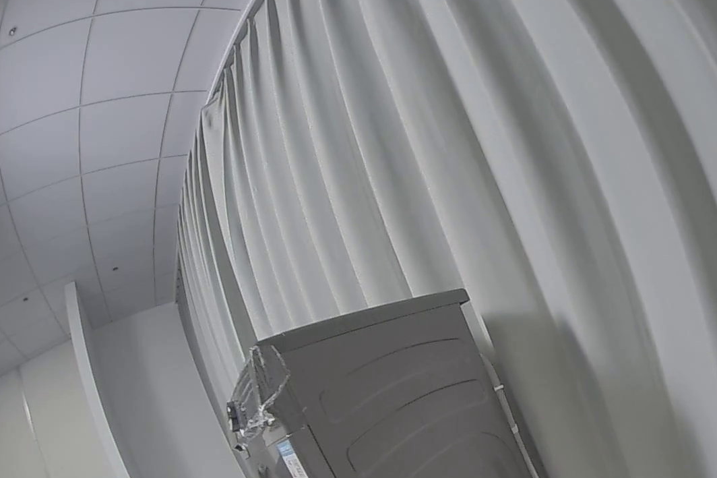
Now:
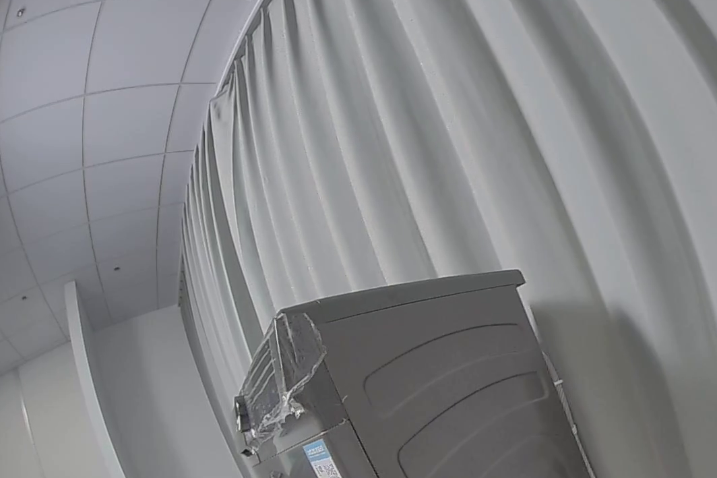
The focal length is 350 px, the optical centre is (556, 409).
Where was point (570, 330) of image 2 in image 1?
[520, 338]
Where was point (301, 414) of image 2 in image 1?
[273, 421]
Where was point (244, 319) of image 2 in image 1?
[237, 320]
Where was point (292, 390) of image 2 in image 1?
[265, 404]
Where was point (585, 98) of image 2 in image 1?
[528, 124]
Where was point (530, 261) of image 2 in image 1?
[484, 276]
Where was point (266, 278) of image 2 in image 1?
[256, 282]
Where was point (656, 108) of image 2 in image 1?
[592, 130]
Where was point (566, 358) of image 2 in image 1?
[515, 363]
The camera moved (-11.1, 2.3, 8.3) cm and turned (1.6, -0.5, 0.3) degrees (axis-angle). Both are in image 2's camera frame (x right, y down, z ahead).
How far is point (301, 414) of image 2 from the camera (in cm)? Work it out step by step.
Match in image 1: (273, 421)
Lens distortion: too large to triangulate
Depth ≈ 28.8 cm
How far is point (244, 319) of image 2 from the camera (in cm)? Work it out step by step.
Match in image 1: (237, 320)
Lens distortion: too large to triangulate
Depth ≈ 126.2 cm
